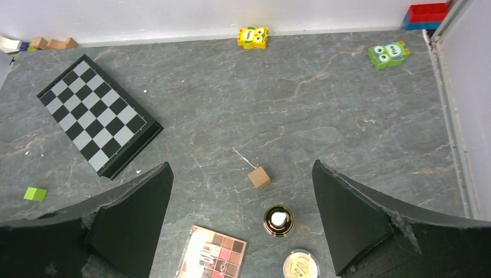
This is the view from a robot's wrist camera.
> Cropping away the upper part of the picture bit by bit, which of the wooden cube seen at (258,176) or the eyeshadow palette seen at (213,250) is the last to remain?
the eyeshadow palette
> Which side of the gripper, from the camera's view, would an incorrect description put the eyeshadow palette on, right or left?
right
